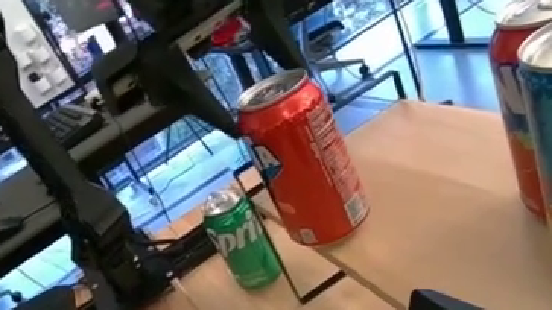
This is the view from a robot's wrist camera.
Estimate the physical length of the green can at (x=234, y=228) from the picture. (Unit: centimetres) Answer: 13.0
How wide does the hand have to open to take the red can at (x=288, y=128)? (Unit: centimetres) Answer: 5.9
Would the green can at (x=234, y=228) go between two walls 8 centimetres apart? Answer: Yes
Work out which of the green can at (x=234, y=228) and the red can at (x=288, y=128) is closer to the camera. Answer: red can
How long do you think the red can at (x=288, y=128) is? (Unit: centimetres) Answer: 12.8
